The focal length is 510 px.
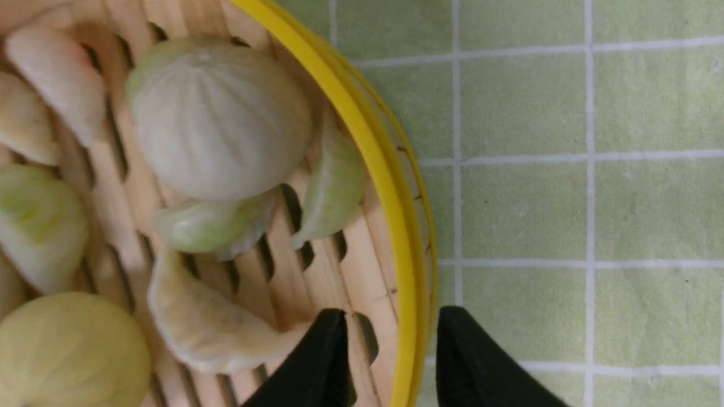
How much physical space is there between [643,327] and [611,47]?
0.102 m

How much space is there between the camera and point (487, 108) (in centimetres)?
19.3

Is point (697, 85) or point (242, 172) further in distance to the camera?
point (697, 85)

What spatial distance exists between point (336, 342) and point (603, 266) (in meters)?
0.130

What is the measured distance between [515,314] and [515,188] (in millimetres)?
48

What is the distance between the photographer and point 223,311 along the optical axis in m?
0.185

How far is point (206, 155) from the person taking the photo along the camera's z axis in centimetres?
15.4

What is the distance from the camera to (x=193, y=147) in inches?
6.02

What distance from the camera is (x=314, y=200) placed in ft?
0.581

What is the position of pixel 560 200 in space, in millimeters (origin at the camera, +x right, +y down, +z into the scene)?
(70, -5, 191)

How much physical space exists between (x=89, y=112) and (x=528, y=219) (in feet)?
0.559

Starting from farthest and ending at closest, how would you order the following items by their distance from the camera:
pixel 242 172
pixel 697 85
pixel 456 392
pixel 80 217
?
pixel 80 217 > pixel 697 85 > pixel 242 172 > pixel 456 392

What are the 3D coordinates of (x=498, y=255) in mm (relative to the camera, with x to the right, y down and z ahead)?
(48, 16, 196)

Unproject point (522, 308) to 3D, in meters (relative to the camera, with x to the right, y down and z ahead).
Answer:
(0.057, 0.037, 0.196)

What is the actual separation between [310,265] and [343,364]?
0.090 m

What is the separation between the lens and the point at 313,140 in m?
0.182

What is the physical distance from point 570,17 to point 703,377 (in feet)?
0.460

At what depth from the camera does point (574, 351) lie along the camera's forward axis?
0.195m

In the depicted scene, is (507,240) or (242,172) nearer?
(242,172)

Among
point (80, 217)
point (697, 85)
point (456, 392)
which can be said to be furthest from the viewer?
point (80, 217)

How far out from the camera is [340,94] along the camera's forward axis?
0.140m

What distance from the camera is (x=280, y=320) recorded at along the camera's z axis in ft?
0.643

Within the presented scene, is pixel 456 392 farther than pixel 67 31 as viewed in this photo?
No
